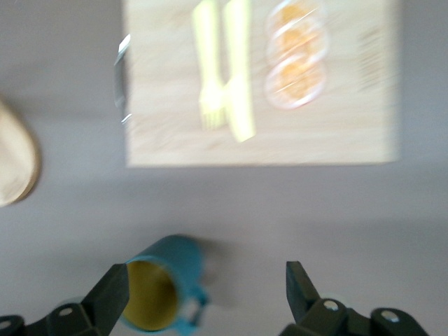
[request] Please say if the handle located at <120, 69> is on the left or right of the tool. Answer in a sentence.
[reply] From the hand's current position, the handle located at <120, 69> is to the left.
[request] Going 9.6 cm along the direction the fingers point: short of the handle located at <120, 69> still? (Y/N)
[reply] Y
[request] Up or down, in the image from the gripper's camera, to point the fingers at the handle located at <120, 69>? Answer in a sentence.
[reply] In the camera picture, the vertical way to aim at the handle located at <120, 69> is up.
